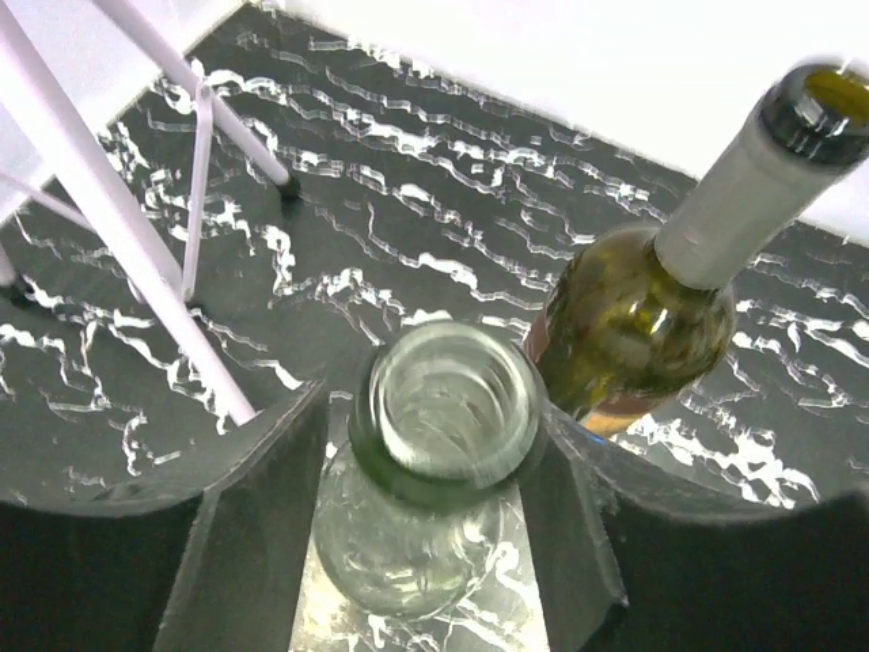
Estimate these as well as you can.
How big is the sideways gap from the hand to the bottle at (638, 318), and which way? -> Right: 81 millimeters
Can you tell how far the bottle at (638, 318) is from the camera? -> 197 millimeters
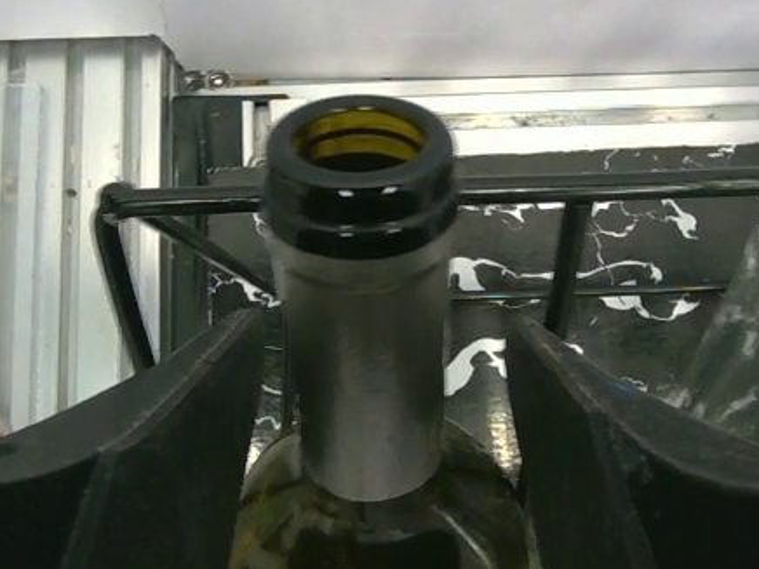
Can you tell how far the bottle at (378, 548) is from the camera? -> 132 millimeters
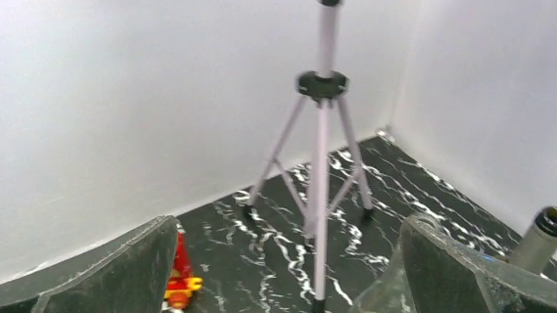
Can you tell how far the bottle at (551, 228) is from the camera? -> 318 millimeters
